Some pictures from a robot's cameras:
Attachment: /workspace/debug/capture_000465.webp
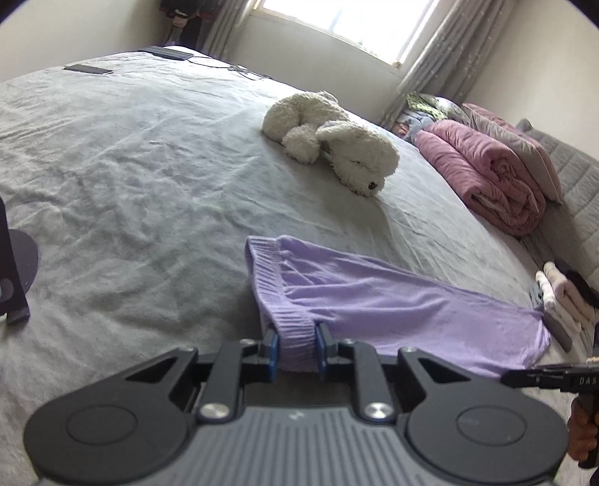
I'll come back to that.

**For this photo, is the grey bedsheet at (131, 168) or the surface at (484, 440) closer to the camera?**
The surface at (484, 440)

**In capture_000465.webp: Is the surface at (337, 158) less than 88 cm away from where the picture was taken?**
Yes

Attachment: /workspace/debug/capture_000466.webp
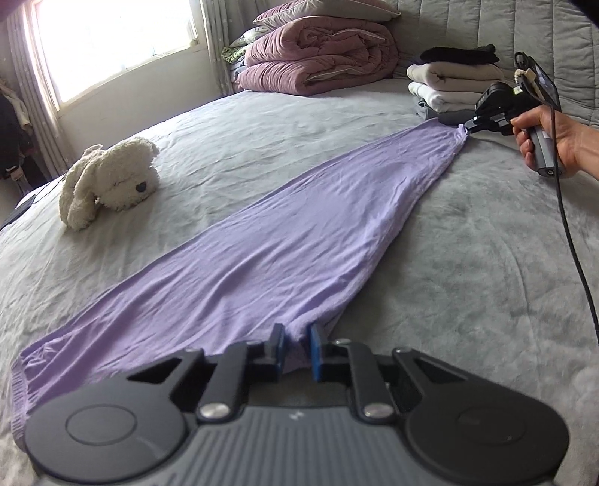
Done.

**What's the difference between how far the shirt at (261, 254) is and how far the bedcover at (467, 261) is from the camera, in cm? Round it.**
5 cm

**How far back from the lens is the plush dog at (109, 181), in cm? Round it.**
38 cm

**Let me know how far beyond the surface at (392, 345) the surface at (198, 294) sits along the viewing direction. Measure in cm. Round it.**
6 cm

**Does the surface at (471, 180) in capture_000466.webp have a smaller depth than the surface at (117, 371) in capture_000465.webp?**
No

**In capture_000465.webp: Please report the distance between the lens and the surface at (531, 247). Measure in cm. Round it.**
94 cm

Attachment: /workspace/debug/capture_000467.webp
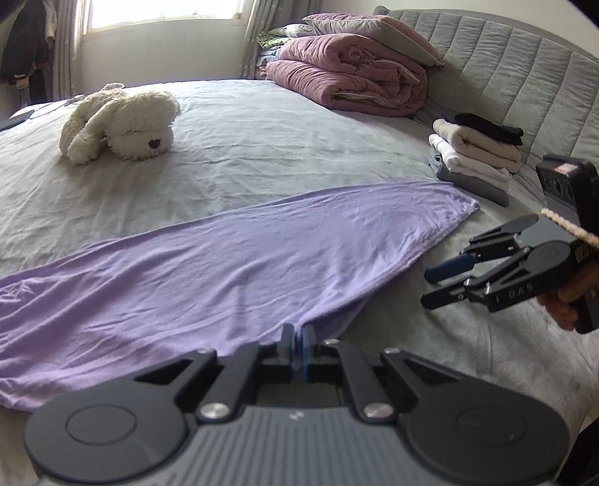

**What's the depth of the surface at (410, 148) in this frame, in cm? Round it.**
64 cm

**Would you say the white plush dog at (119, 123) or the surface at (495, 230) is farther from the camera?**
The white plush dog at (119, 123)

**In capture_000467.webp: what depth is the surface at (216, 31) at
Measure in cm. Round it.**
165 cm

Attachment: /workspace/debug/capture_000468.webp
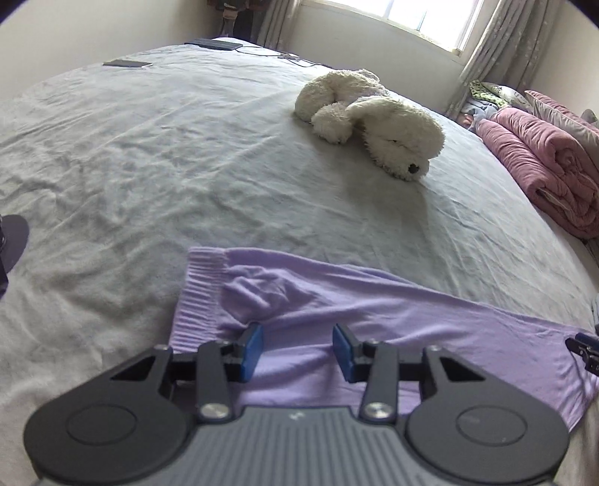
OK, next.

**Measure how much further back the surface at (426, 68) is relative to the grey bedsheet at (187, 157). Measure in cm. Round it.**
142 cm

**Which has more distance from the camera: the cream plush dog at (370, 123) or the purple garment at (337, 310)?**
The cream plush dog

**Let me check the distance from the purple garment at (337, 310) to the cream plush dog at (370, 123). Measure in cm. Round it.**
32 cm

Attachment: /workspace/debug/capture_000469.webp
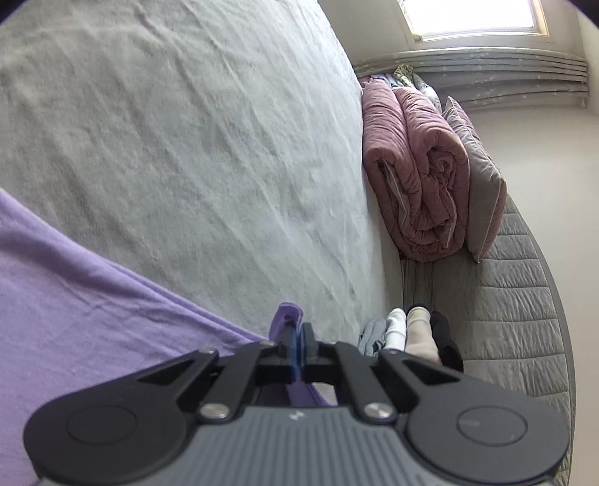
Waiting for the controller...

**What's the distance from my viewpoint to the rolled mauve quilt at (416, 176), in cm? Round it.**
72 cm

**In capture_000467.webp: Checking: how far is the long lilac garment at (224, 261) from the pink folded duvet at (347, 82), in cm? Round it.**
91 cm

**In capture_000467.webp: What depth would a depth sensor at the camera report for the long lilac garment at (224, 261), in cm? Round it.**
23 cm

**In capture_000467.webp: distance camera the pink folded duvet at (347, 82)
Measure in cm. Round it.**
83 cm

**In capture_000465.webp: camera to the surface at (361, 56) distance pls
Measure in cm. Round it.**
187 cm

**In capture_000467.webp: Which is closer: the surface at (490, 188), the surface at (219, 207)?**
The surface at (219, 207)

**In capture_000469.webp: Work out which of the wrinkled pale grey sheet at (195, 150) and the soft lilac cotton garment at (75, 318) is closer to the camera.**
The soft lilac cotton garment

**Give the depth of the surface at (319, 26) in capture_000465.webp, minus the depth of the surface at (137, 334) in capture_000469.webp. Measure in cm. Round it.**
166 cm

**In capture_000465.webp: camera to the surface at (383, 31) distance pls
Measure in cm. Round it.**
179 cm

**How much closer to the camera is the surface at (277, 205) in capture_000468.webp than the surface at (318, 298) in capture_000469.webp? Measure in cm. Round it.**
4 cm

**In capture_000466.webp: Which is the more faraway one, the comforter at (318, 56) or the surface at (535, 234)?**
The comforter at (318, 56)

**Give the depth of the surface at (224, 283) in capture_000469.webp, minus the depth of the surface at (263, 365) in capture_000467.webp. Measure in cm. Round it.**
8 cm

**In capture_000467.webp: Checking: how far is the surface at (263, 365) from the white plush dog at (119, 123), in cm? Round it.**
44 cm

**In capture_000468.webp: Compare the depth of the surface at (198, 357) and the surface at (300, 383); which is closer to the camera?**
The surface at (198, 357)

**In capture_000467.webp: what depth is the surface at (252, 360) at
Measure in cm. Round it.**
9 cm

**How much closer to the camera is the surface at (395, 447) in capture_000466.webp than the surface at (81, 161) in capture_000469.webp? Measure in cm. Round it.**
5 cm

